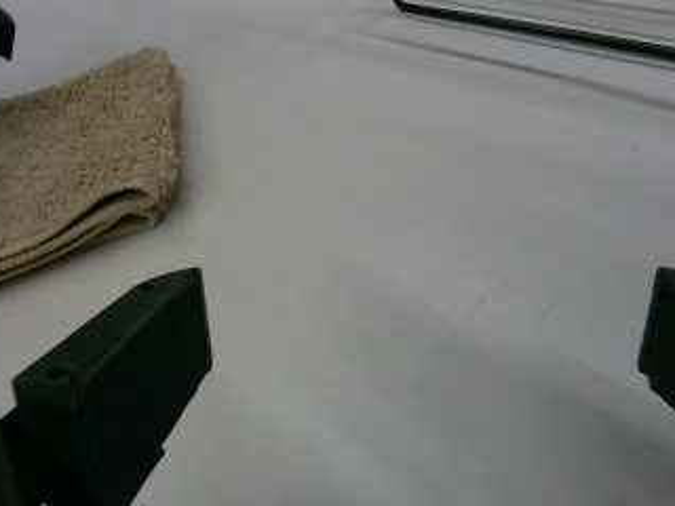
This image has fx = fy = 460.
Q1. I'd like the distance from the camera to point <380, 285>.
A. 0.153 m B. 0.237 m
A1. A

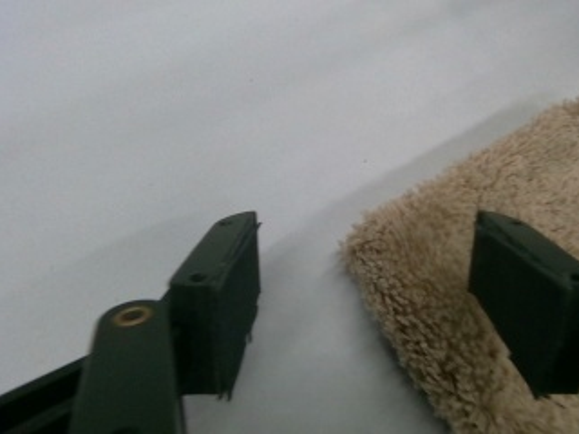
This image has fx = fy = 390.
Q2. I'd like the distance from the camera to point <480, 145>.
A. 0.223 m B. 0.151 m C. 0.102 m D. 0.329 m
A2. B

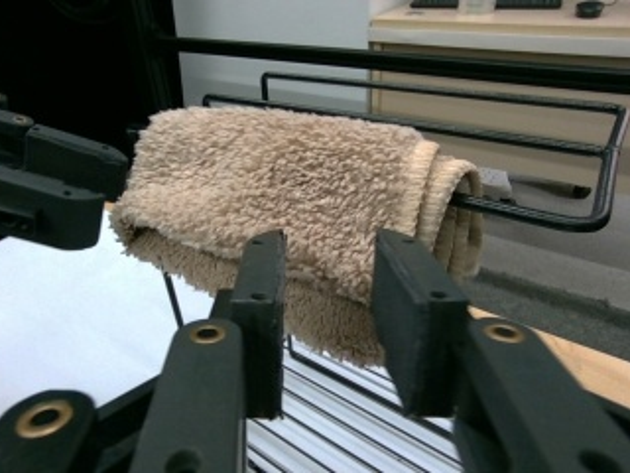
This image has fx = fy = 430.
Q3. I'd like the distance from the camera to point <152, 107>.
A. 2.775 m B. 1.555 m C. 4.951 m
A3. B

